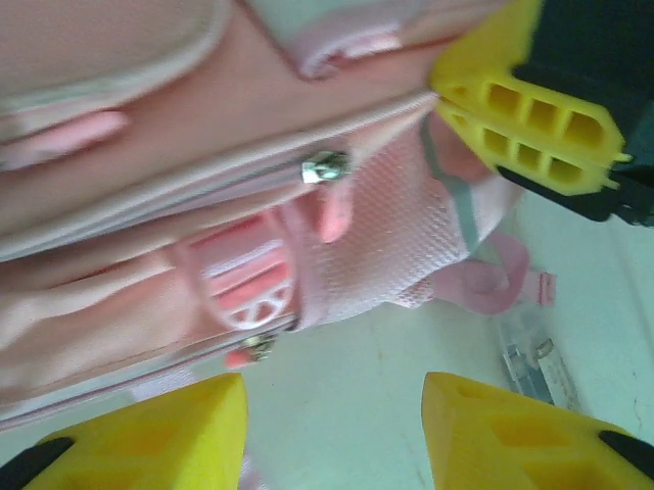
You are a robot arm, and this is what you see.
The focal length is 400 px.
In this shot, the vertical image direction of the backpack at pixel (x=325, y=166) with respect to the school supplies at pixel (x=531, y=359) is up.
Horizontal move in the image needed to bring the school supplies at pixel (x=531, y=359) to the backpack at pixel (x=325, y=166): left.
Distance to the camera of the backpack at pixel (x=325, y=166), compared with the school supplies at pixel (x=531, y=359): closer.
